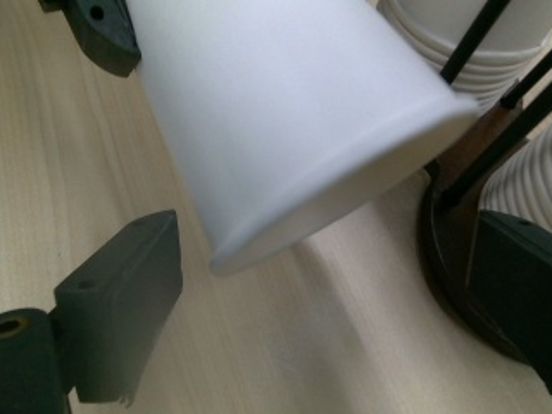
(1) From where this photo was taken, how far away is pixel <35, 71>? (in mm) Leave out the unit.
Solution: 193
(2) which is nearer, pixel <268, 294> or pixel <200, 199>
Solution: pixel <200, 199>
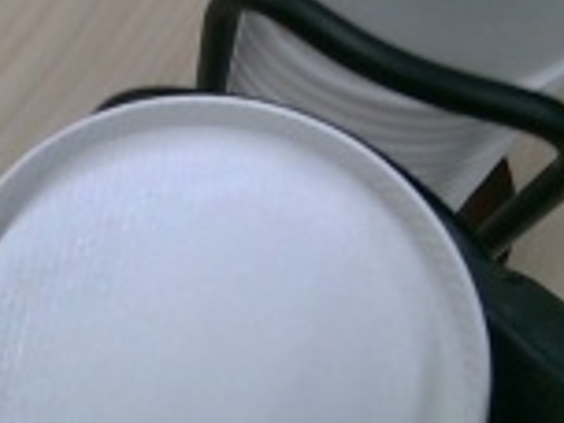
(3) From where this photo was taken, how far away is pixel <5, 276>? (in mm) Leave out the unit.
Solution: 78
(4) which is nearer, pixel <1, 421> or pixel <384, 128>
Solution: pixel <1, 421>
